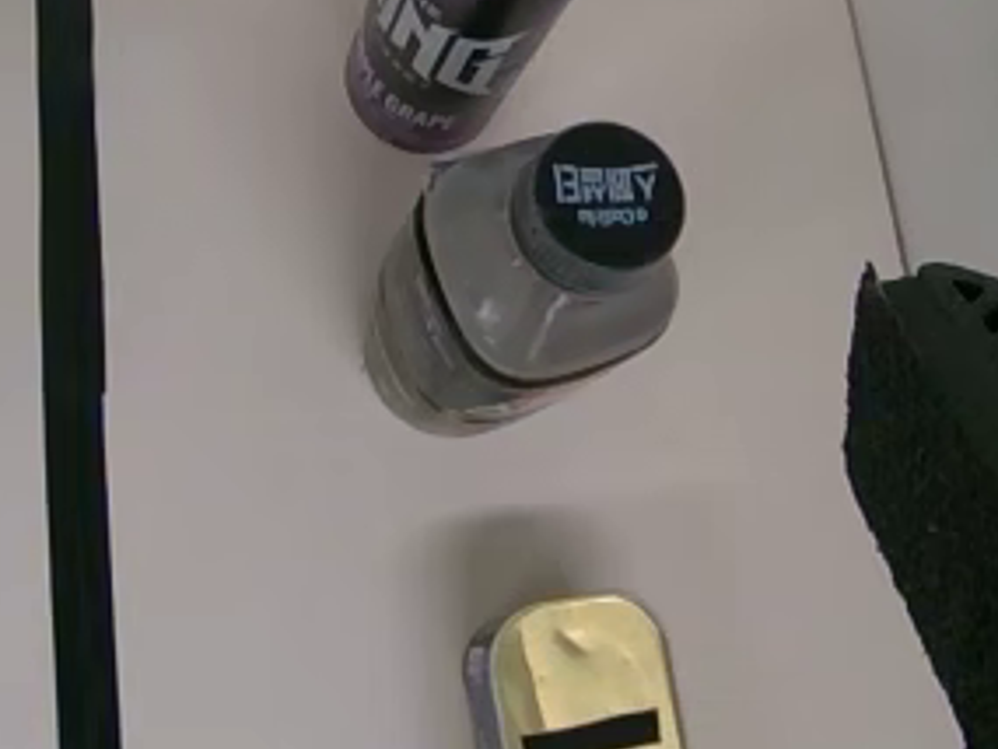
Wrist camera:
From the camera, how far is the bottle located at (527, 278)? Answer in a sentence. The bottle located at (527, 278) sits about 343 mm away.
20 mm of clearance, enough for the black cap located at (604, 204)? Answer yes or no. no
Estimate the true distance between the black cap located at (604, 204) and the bottle located at (527, 278). Tell me briefly. Close to 29 mm.
